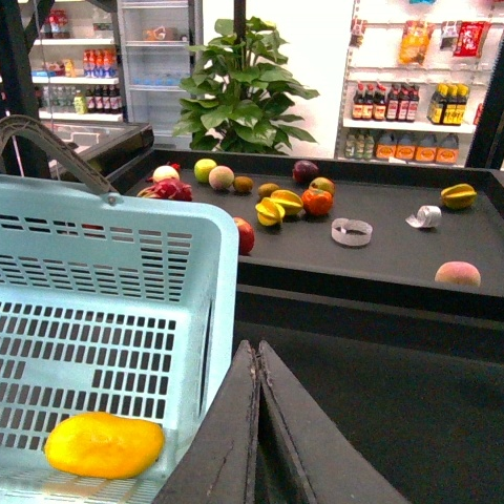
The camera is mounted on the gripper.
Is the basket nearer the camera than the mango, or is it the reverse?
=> the mango
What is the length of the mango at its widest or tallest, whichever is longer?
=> 120 millimetres
